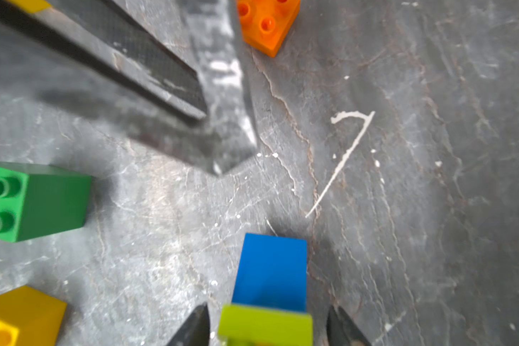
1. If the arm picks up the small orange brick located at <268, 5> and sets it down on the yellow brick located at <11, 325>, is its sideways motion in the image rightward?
no
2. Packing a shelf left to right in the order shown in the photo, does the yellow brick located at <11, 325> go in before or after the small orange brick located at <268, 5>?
before
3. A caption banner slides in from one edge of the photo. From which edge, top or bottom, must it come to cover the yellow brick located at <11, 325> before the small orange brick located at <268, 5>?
bottom
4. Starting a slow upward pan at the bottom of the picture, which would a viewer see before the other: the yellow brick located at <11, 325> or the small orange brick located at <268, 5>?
the yellow brick
